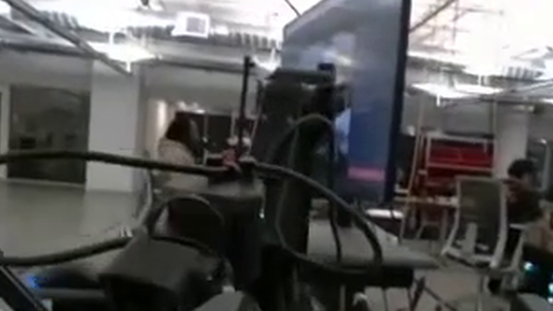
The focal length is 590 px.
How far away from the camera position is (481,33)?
5.271 metres

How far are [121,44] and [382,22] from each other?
4.954m

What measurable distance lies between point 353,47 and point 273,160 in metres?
0.677

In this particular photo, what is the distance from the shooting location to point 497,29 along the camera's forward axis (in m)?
5.246

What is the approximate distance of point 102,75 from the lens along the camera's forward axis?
18.599 ft

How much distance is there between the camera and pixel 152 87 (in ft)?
18.572

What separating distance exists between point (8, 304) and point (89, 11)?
17.796ft

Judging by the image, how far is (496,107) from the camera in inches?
215.16

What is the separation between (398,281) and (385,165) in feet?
1.030

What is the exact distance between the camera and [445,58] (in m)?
5.342

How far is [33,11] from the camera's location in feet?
18.236

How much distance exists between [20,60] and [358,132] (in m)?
5.299

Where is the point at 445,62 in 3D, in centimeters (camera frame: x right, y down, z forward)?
(153.4, -83.3, 534.7)

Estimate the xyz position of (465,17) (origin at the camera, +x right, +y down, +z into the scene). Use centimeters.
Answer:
(168.7, -122.1, 528.7)

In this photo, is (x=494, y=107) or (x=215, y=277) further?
(x=494, y=107)

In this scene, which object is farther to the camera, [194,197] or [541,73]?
[541,73]

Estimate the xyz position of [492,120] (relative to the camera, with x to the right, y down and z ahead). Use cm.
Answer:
(202.9, -32.8, 545.8)

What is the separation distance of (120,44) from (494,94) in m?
3.452

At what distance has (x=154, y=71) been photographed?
18.547 feet

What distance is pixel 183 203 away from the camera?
0.362m
